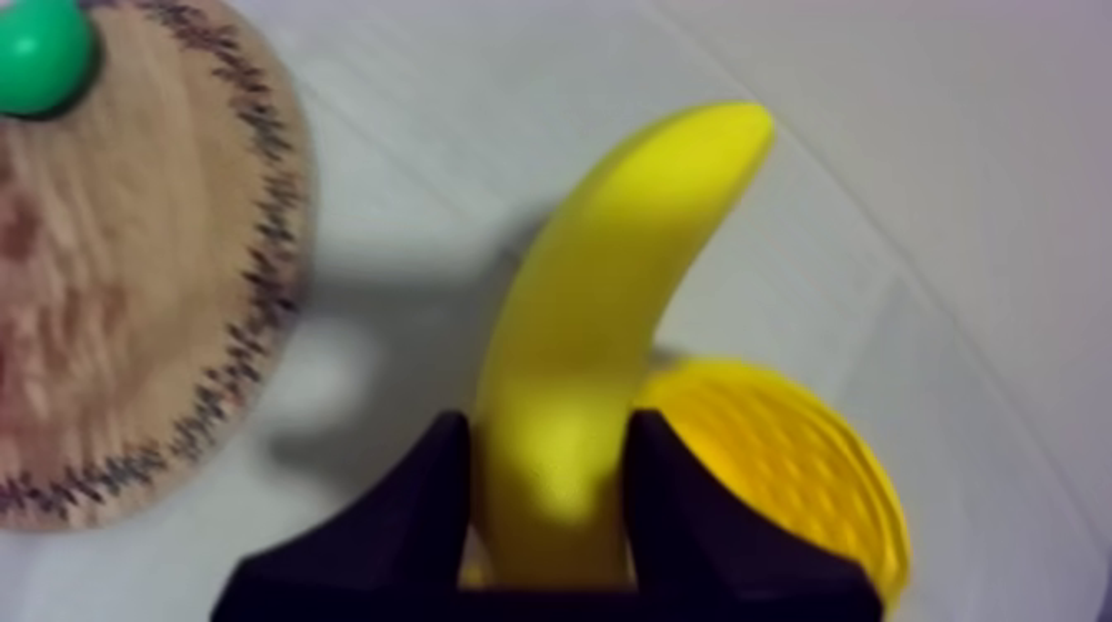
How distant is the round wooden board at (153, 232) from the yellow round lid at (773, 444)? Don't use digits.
thirty-two centimetres

